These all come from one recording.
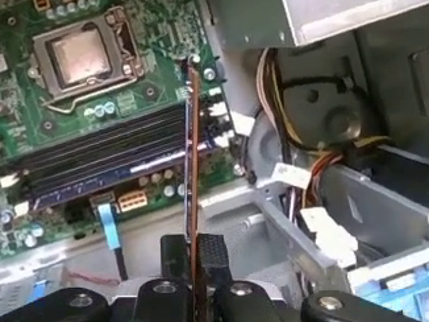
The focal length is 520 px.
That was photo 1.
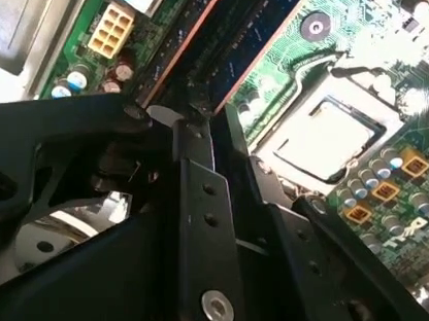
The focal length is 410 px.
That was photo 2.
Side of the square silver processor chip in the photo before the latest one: left.
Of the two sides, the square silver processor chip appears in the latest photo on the right.
